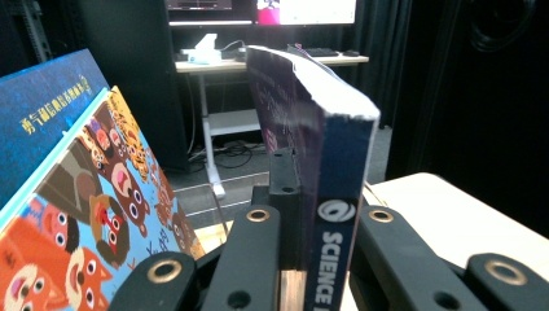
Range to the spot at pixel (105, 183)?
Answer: I'd estimate 17.2 cm.
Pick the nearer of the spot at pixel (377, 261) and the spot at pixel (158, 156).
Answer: It looks like the spot at pixel (377, 261) is nearer.
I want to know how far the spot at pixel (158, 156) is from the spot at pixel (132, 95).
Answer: Straight line: 37.6 cm.
